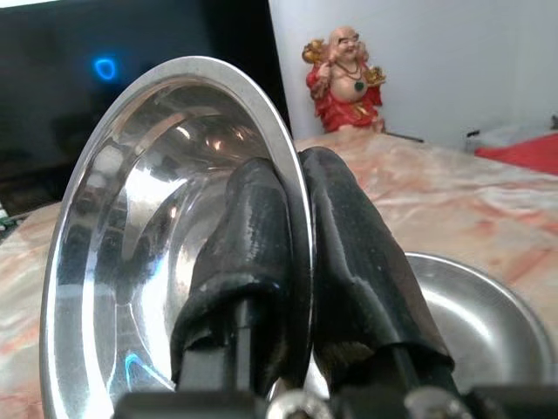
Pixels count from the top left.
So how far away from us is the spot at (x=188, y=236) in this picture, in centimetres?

About 16.3 cm

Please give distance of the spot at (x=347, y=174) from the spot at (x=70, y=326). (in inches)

About 6.2 in

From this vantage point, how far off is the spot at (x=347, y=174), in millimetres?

About 78 mm

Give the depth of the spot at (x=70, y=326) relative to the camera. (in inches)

About 6.5 in

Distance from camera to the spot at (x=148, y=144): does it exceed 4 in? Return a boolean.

True

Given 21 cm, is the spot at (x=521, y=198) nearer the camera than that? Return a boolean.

False

